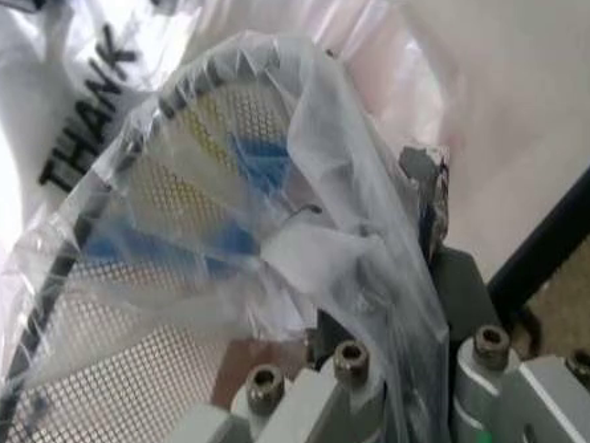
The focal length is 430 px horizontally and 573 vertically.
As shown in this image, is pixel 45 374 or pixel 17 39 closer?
pixel 45 374

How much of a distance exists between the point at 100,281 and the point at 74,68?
0.213 metres

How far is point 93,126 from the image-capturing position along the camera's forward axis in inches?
15.48

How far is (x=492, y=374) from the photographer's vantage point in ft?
0.302

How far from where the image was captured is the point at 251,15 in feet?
1.089

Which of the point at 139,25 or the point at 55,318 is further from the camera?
the point at 139,25

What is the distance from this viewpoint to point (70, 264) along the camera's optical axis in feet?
0.714

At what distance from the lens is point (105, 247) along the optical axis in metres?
0.219

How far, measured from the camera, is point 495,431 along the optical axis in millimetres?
91

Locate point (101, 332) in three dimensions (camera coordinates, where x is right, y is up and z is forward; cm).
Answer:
(-9.0, -3.9, 21.0)

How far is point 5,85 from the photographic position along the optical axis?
0.359 m

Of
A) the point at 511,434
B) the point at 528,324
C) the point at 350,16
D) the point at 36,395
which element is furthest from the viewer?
the point at 528,324

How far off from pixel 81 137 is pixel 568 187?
480mm

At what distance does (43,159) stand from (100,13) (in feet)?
0.320

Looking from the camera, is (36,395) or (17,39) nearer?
(36,395)

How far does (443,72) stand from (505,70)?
129 millimetres

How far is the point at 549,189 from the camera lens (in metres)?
0.439

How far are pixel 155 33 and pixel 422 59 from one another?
204 mm

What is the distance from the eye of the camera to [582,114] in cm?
40.9

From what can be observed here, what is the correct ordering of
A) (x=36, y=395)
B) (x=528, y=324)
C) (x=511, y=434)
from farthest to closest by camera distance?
1. (x=528, y=324)
2. (x=36, y=395)
3. (x=511, y=434)

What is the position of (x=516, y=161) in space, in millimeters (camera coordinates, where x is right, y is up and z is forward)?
(232, 48, 431)

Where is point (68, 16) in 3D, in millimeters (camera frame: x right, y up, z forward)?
(-176, 120, 361)

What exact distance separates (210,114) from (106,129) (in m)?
0.234
